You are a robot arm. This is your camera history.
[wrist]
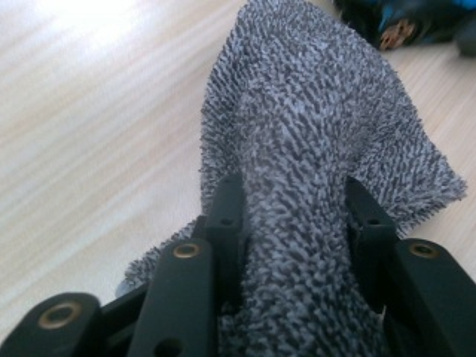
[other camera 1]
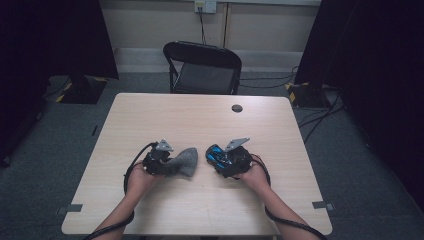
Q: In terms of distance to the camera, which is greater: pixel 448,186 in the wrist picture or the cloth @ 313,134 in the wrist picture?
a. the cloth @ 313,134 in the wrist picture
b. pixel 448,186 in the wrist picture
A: b.
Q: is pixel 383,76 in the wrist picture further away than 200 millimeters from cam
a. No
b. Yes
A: a.
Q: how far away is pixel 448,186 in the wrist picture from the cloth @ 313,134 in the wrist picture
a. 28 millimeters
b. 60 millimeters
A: b.
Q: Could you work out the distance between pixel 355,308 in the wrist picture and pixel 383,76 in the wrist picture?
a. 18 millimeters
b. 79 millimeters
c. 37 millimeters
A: b.
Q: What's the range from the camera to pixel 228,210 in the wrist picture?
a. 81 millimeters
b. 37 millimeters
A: a.
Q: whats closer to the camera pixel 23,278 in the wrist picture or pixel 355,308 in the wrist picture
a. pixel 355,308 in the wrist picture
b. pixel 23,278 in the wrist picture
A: a.
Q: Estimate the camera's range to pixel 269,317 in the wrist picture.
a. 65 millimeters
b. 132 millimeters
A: a.
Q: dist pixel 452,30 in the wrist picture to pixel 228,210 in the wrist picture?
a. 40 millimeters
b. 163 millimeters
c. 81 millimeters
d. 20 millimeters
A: b.
